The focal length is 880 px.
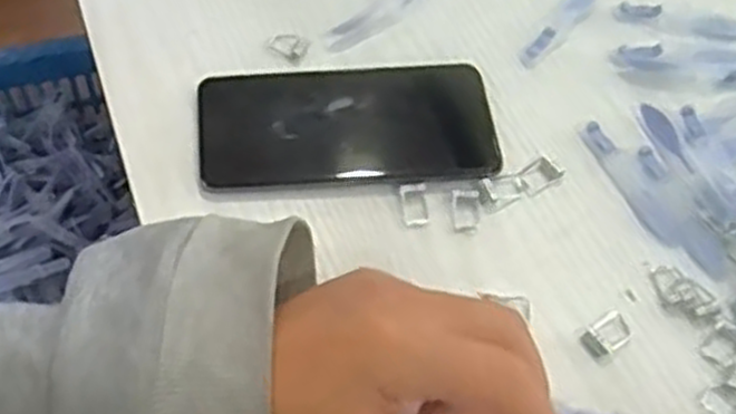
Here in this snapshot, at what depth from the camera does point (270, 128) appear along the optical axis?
47.7 centimetres

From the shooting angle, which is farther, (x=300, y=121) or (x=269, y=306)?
(x=300, y=121)

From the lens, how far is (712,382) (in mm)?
440

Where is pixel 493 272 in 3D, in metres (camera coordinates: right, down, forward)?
(0.062, 0.033, 0.460)

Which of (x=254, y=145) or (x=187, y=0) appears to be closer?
(x=254, y=145)

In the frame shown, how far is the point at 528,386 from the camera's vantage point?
0.34m

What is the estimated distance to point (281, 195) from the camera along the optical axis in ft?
1.52

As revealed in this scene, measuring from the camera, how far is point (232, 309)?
0.37m

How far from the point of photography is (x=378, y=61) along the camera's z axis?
50.9 cm

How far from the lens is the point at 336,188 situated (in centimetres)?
46.7

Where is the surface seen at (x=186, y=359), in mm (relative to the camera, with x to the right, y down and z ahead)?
(-75, 64, 361)

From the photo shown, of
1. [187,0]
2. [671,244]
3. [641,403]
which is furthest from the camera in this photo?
[187,0]

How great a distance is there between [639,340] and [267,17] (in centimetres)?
27.3

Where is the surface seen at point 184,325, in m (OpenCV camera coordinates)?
(-0.078, 0.050, 0.368)

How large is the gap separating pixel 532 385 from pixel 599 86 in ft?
0.76

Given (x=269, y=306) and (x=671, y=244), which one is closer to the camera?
(x=269, y=306)

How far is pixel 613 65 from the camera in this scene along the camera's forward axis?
530 millimetres

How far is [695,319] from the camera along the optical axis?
1.492ft

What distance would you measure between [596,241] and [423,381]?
0.570ft

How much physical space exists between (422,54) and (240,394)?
24.7 cm

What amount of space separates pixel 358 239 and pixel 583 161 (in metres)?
0.13

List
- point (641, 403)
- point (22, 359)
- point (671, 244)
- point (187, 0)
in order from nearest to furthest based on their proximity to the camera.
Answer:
point (22, 359)
point (641, 403)
point (671, 244)
point (187, 0)

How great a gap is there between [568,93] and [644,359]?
0.16m
